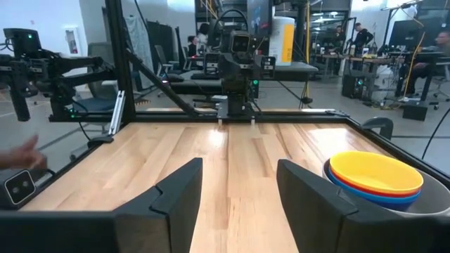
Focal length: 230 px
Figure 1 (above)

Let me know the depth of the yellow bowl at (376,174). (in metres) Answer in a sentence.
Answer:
The camera is 0.379 m from the yellow bowl at (376,174).
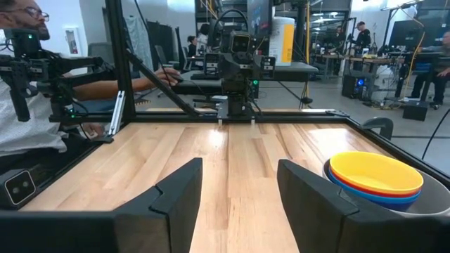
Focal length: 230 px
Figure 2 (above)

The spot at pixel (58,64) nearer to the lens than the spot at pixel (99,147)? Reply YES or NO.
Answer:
NO
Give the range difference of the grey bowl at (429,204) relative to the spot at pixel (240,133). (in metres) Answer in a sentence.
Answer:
Depth difference is -0.364 m.
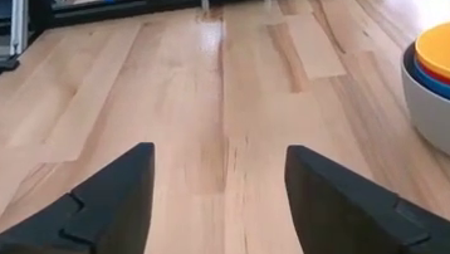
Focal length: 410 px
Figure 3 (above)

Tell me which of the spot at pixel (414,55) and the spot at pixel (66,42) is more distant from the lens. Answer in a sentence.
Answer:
I'd go with the spot at pixel (66,42).
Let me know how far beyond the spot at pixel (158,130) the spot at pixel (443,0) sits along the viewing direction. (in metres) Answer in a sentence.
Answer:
My estimate is 0.192 m.
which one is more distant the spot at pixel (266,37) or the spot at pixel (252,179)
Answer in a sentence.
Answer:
The spot at pixel (266,37) is deeper.
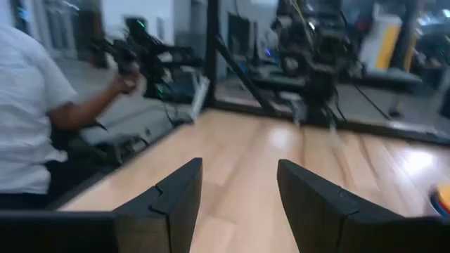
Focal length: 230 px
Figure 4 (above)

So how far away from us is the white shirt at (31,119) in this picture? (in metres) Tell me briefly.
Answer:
0.521 m, roughly.
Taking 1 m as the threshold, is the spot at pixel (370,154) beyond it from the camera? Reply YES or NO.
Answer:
NO
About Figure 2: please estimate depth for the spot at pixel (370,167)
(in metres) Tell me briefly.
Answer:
About 0.386 m from the camera.
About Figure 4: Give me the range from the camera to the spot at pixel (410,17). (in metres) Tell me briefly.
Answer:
Around 1.044 m.
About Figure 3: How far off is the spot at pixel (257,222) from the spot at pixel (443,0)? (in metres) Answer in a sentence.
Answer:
That's roughly 0.494 m.
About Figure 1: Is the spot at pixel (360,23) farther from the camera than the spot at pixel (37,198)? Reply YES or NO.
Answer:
YES
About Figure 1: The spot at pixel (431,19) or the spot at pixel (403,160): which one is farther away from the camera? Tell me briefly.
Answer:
The spot at pixel (431,19).
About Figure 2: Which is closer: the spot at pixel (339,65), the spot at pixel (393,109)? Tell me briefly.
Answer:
The spot at pixel (393,109), by the look of it.
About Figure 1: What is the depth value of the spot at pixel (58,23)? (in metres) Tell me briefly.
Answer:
Close to 3.773 m.
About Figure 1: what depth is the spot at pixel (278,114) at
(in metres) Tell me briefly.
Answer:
Around 0.837 m.
